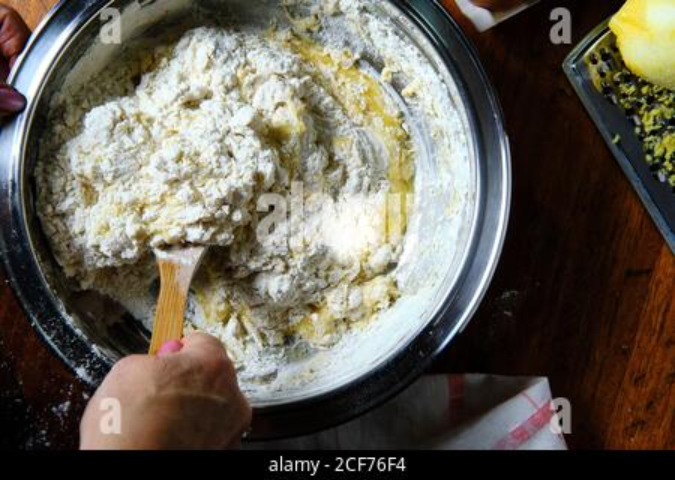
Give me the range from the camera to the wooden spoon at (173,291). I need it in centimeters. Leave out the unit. 72.8
